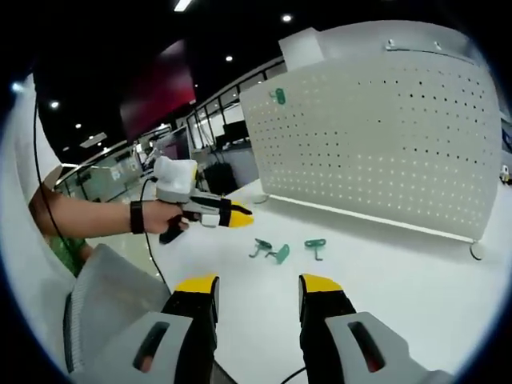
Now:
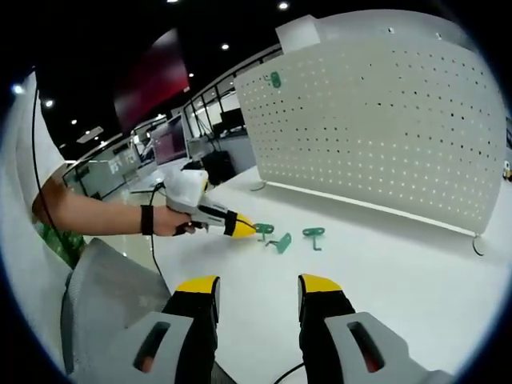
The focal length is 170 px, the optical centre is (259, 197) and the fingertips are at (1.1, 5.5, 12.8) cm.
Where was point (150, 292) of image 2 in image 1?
[153, 297]
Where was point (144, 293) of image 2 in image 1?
[146, 297]
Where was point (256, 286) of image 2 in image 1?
[256, 294]
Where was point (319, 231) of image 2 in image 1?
[321, 242]
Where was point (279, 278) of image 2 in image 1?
[279, 287]
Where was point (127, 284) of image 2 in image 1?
[129, 288]
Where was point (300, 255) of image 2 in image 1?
[301, 265]
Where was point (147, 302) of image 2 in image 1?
[149, 305]
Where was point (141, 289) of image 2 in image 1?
[143, 293]
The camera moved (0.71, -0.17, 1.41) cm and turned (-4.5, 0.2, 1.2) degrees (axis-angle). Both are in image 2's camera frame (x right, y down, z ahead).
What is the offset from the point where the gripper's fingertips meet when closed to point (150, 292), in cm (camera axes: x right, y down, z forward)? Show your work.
Same point in image 1: (153, 297)
Lens distortion: too large to triangulate
Depth by eye ≈ 23.1 cm
Right of the camera ≈ -20.2 cm
Down from the camera ≈ 17.7 cm
Offset = (right, down, depth) - fingertips = (-20.2, 17.7, 23.1) - (1.1, 5.5, 12.8) = (-21.3, 12.2, 10.3) cm
Would the fingertips close on that exact spot? no
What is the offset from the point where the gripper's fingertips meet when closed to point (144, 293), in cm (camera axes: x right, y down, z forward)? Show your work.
Same point in image 1: (146, 297)
Lens distortion: too large to triangulate
Depth by eye ≈ 21.5 cm
Right of the camera ≈ -20.5 cm
Down from the camera ≈ 17.1 cm
Offset = (right, down, depth) - fingertips = (-20.5, 17.1, 21.5) - (1.1, 5.5, 12.8) = (-21.6, 11.6, 8.7) cm
Would the fingertips close on that exact spot? no
